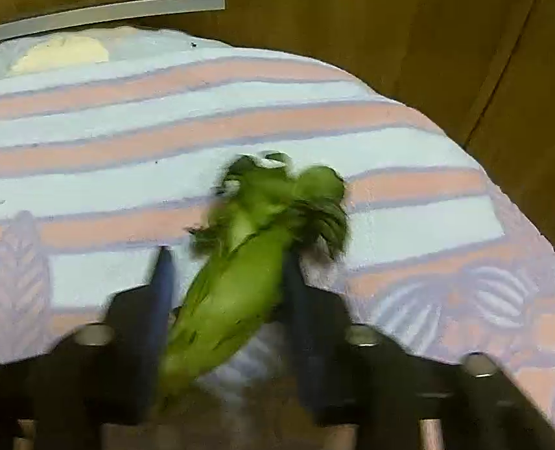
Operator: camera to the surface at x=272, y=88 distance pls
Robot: about 161 millimeters
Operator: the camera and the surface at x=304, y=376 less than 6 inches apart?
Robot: yes
